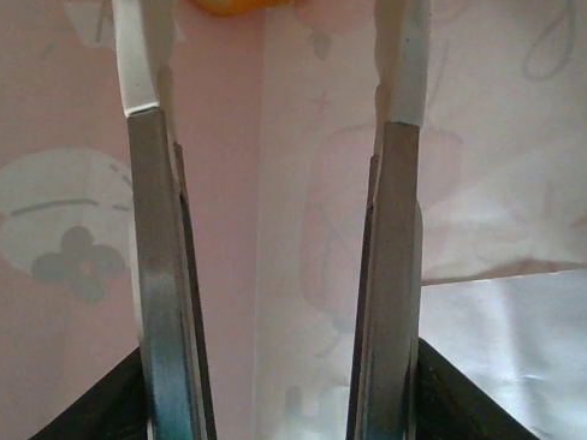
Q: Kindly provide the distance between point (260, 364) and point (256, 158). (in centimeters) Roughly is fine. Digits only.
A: 14
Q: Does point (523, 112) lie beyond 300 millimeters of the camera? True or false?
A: False
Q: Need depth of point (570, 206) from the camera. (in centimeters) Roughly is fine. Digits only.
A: 16
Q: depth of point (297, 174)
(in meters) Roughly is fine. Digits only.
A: 0.25
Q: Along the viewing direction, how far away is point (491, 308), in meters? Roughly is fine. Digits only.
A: 0.20
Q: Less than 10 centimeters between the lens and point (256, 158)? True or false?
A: False
